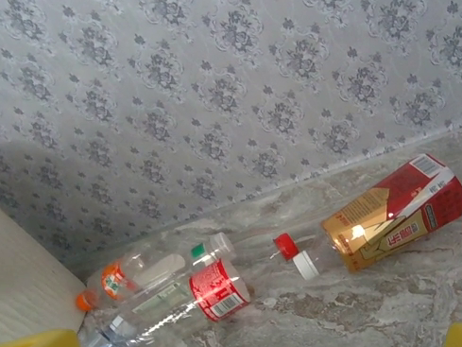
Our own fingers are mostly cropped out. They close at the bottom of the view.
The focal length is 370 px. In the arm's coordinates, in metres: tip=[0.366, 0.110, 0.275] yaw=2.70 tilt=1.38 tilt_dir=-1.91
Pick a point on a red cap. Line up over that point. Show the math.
Red cap: at (285, 244)
Spot straight below the gripper: below the image
Error right in the image ≈ -0.072 m
Error up in the image ≈ 0.255 m
Image right, in the arm's axes = (cos(yaw), sin(yaw)) = (cos(2.70), sin(2.70)) = (-0.904, 0.427)
Image up, in the arm's axes = (-sin(yaw), cos(yaw)) = (-0.427, -0.904)
Move = error right * image right + error up * image up = -0.072 * (-0.904, 0.427) + 0.255 * (-0.427, -0.904) = (-0.044, -0.261) m
New position = tip + move = (0.366, 0.110) + (-0.044, -0.261) = (0.322, -0.151) m
Distance to move = sqrt((-0.044)^2 + (-0.261)^2) = 0.265 m
Lined up to begin with (within 0.02 m)? 0.265 >= 0.02, so no
